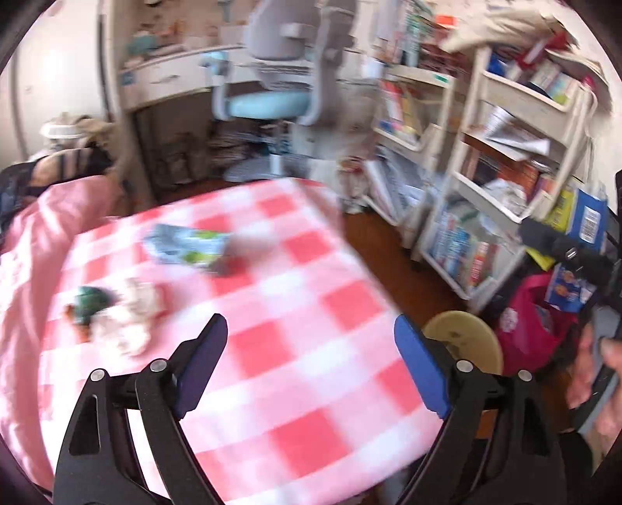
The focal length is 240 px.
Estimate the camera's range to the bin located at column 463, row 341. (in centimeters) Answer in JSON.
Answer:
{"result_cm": 46.1}
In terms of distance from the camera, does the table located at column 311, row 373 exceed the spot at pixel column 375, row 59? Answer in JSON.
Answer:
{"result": false}
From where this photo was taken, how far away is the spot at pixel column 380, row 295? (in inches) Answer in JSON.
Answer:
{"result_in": 10.9}
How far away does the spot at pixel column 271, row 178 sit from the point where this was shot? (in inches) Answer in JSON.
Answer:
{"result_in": 38.8}
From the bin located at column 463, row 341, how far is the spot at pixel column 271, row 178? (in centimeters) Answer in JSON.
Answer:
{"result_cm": 91.8}
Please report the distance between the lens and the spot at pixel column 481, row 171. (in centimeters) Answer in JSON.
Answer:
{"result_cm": 54.5}
